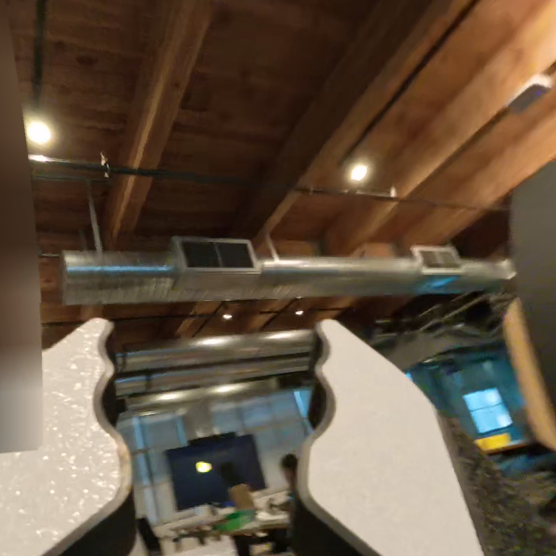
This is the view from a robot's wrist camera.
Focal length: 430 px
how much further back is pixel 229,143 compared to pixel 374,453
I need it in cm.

Roughly 338 centimetres farther from the camera.

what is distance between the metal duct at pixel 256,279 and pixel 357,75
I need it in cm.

approx 155 centimetres

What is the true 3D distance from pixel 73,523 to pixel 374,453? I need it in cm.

Straight line: 5 centimetres.

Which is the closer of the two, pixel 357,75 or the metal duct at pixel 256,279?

Pixel 357,75 is closer.

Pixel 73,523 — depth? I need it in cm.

The camera is 6 centimetres from pixel 73,523.

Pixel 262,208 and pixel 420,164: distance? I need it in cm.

Straight line: 143 centimetres.

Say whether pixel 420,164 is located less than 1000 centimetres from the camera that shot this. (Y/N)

Y

